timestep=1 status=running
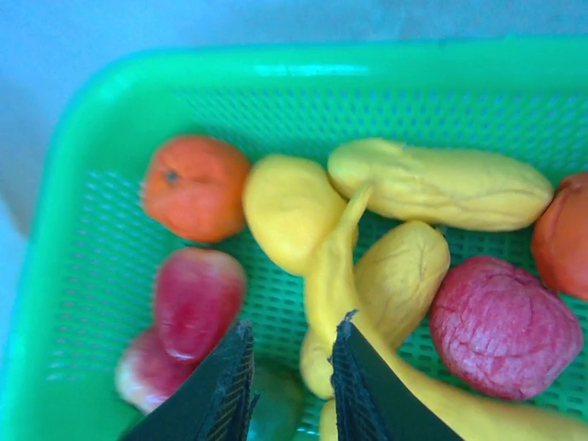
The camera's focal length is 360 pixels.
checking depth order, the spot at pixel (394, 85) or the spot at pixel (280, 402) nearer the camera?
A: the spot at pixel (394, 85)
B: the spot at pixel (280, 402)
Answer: A
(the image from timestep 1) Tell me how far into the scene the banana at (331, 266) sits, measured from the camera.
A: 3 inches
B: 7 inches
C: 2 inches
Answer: B
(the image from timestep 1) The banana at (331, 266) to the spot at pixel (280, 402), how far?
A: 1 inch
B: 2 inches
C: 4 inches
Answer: C
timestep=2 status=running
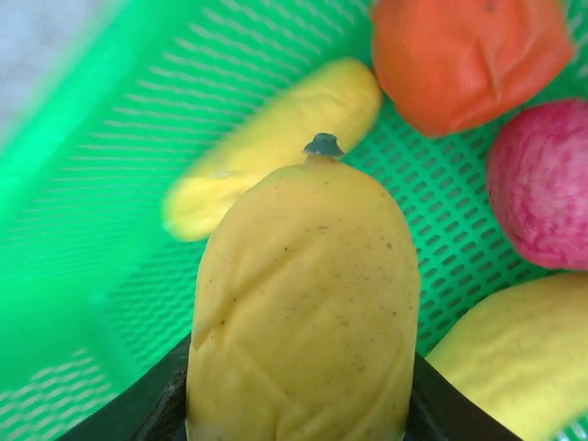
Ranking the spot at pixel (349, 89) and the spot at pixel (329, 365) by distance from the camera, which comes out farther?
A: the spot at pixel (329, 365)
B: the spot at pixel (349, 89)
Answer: B
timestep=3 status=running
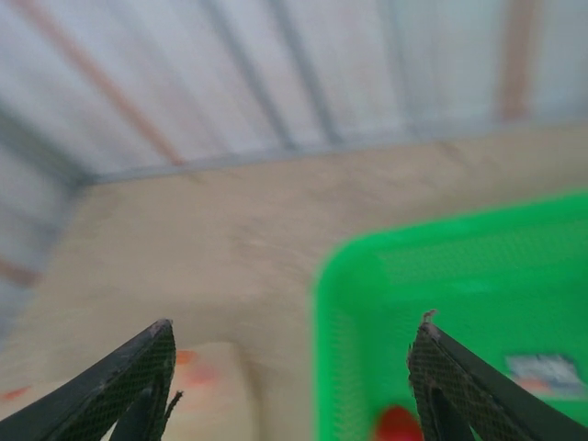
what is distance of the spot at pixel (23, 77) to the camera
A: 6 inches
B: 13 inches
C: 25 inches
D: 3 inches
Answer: C
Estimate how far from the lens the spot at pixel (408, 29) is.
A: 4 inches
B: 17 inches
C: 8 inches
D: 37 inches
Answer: B
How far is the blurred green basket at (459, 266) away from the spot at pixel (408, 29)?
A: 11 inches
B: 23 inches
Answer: A
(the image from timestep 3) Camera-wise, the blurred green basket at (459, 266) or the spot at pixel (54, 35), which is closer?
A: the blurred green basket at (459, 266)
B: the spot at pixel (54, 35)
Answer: A
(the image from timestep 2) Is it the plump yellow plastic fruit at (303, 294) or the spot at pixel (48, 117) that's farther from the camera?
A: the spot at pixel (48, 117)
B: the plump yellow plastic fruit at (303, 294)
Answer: A
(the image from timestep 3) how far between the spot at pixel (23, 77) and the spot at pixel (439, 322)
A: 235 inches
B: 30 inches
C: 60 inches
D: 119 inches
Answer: B
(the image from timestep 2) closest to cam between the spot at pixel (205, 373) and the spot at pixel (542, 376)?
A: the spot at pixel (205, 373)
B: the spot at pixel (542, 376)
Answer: A
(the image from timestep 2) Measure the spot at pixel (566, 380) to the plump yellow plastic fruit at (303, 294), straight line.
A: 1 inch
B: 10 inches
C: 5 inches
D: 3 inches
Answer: C
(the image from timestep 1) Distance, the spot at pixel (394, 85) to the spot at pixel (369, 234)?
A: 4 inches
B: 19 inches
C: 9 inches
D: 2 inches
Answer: A
